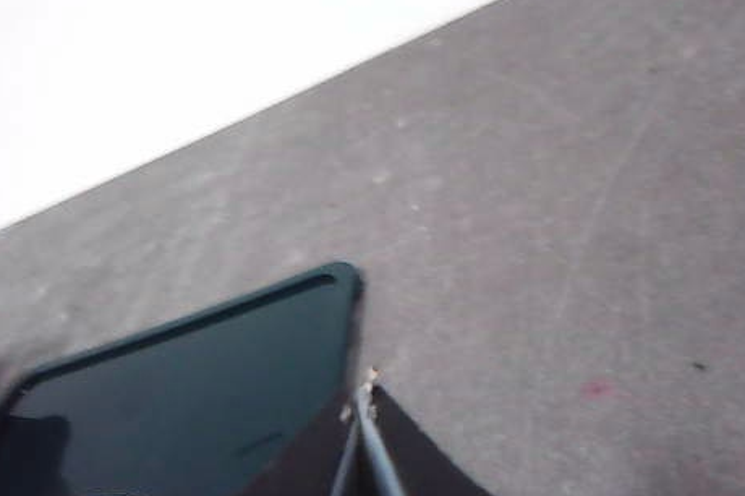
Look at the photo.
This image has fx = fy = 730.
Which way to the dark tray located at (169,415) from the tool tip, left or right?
Should be left.
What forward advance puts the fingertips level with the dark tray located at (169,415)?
The dark tray located at (169,415): 9.2 in.
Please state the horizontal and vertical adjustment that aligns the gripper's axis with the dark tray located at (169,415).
Move 4.1 in left and 5.8 in down.
